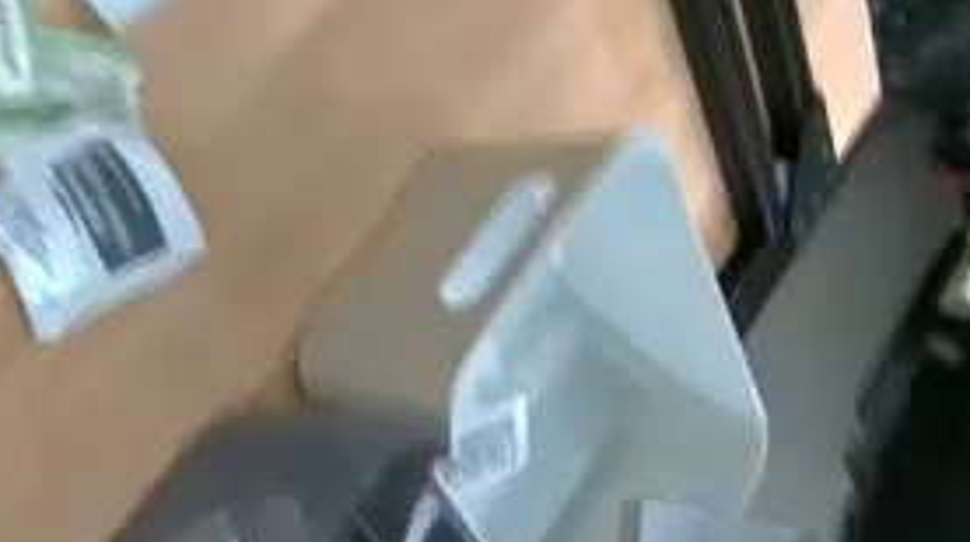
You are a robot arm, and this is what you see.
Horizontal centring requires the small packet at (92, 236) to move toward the right.
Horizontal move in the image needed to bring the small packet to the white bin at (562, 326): right.
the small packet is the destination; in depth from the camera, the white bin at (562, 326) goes closer
